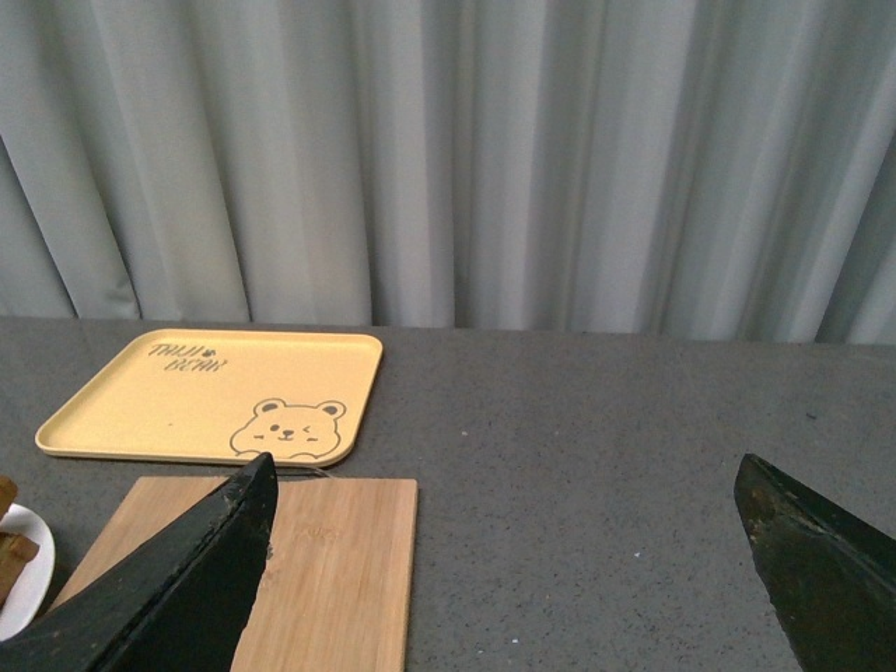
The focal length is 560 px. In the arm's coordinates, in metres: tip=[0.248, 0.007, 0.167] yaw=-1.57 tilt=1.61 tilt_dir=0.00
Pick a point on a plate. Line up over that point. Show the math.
Plate: pixel (30, 591)
Going straight down, the gripper lands: below the picture
Error right in the picture ~ -0.305 m
Error up in the picture ~ 0.179 m
Picture right, in the arm's axes = (cos(yaw), sin(yaw)) = (cos(-1.57), sin(-1.57)) = (0.001, -1.000)
Picture up, in the arm's axes = (-sin(yaw), cos(yaw)) = (1.000, 0.001)
Move = error right * picture right + error up * picture up = -0.305 * (0.001, -1.000) + 0.179 * (1.000, 0.001) = (0.179, 0.305) m
New position = tip + move = (0.248, 0.007) + (0.179, 0.305) = (0.427, 0.312) m
Length of the move = sqrt(0.179**2 + 0.305**2) = 0.354 m
Lined up already (within 0.02 m)? 0.354 >= 0.02, so no
